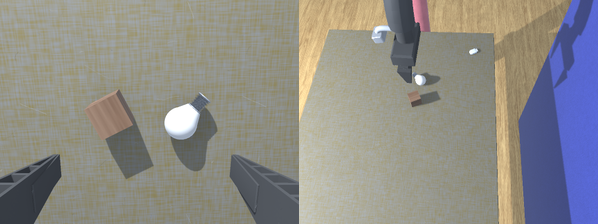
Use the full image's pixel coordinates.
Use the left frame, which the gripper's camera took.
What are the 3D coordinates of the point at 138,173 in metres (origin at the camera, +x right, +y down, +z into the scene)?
(-0.013, 0.073, 0.297)

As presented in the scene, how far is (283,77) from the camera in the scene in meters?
0.278

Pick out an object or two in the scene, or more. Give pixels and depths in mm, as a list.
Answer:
- block (109, 115): 243 mm
- bulb (185, 118): 250 mm

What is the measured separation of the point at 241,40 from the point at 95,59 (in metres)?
0.159

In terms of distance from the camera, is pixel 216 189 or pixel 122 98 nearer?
pixel 122 98

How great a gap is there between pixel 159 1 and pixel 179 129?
0.440ft

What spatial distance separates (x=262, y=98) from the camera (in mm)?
282

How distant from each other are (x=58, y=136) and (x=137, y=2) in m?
0.170

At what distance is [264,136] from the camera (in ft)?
0.959

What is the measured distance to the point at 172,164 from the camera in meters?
0.296

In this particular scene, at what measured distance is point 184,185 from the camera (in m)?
0.302

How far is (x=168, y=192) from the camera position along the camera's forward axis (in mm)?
304

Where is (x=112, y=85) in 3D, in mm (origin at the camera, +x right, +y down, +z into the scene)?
(-41, -30, 272)

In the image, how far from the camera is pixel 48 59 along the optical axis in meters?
0.264

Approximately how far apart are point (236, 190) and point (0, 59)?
311mm

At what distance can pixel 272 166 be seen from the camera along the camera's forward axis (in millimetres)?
301

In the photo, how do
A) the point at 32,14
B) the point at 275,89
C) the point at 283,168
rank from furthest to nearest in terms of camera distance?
the point at 283,168 > the point at 275,89 > the point at 32,14

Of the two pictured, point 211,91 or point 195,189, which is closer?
point 211,91
